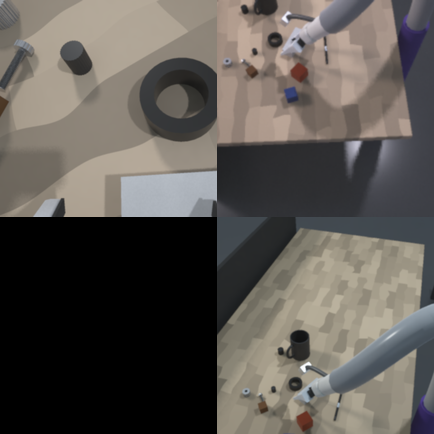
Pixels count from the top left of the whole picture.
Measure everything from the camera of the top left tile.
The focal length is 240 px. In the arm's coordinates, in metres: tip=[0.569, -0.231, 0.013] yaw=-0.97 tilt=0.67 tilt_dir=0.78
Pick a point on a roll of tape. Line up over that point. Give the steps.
Roll of tape: at (186, 76)
Going straight down, the gripper lands at: (141, 206)
Offset right in the picture ≈ 0.027 m
Offset up in the picture ≈ 0.078 m
Picture right, in the arm's axes = (cos(yaw), sin(yaw)) = (cos(-0.97), sin(-0.97)) = (0.565, -0.825)
Picture up, in the arm's axes = (-sin(yaw), cos(yaw)) = (0.825, 0.565)
Move = offset right · picture right + offset up · picture up = 0.027 · (0.565, -0.825) + 0.078 · (0.825, 0.565) = (0.080, 0.022) m
New position = tip + move = (0.569, -0.231) + (0.080, 0.022) = (0.649, -0.209) m
Distance to move = √(0.080² + 0.022²) = 0.083 m
Already lined up (within 0.02 m)? 0.083 ≥ 0.02, so no
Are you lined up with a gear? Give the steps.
Gear: at (5, 14)
Going straight down, the gripper lands at: (141, 206)
Offset right in the picture ≈ -0.118 m
Offset up in the picture ≈ 0.145 m
Picture right, in the arm's axes = (cos(yaw), sin(yaw)) = (cos(-0.97), sin(-0.97)) = (0.565, -0.825)
Picture up, in the arm's axes = (-sin(yaw), cos(yaw)) = (0.825, 0.565)
Move = offset right · picture right + offset up · picture up = -0.118 · (0.565, -0.825) + 0.145 · (0.825, 0.565) = (0.053, 0.179) m
New position = tip + move = (0.569, -0.231) + (0.053, 0.179) = (0.622, -0.052) m
Distance to move = √(0.053² + 0.179²) = 0.187 m
Lined up (within 0.02 m)? 0.187 ≥ 0.02, so no
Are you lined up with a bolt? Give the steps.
Bolt: at (12, 67)
Going straight down, the gripper lands at: (141, 206)
Offset right in the picture ≈ -0.101 m
Offset up in the picture ≈ 0.093 m
Picture right, in the arm's axes = (cos(yaw), sin(yaw)) = (cos(-0.97), sin(-0.97)) = (0.565, -0.825)
Picture up, in the arm's axes = (-sin(yaw), cos(yaw)) = (0.825, 0.565)
Move = offset right · picture right + offset up · picture up = -0.101 · (0.565, -0.825) + 0.093 · (0.825, 0.565) = (0.020, 0.136) m
New position = tip + move = (0.569, -0.231) + (0.020, 0.136) = (0.589, -0.095) m
Distance to move = √(0.020² + 0.136²) = 0.137 m
Lined up (within 0.02 m)? 0.137 ≥ 0.02, so no
